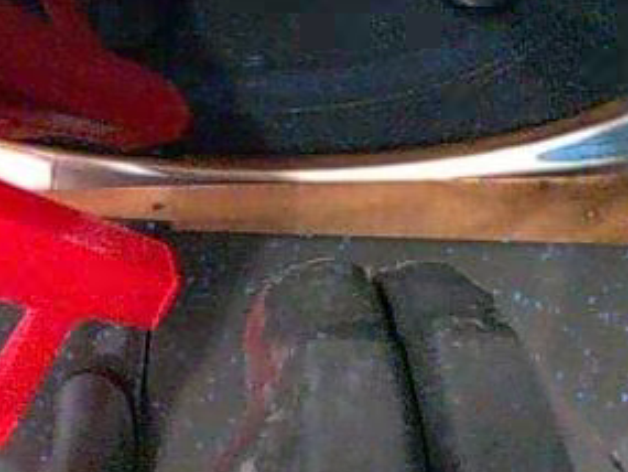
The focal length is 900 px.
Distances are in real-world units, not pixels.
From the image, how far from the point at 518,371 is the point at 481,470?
0.01 metres

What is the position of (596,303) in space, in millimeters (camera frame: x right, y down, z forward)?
(187, 45, 612)

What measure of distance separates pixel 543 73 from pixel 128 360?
344 mm

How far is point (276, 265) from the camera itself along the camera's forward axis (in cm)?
64.1

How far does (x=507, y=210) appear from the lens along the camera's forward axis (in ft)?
2.25

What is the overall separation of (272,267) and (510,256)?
165 millimetres

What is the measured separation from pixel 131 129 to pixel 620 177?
1.196 ft

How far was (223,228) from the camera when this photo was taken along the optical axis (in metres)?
0.70

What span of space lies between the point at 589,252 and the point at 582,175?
9.1cm

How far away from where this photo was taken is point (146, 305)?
2.019 feet

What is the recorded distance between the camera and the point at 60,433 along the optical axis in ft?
2.06

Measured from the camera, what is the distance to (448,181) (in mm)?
694

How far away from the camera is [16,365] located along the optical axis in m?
0.51

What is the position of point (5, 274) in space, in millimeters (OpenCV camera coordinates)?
(-167, 21, 467)

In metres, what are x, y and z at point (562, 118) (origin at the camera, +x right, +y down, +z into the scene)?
(0.144, -0.069, 0.535)

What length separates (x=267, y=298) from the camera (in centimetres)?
9.0

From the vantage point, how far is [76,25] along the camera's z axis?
1.793 feet
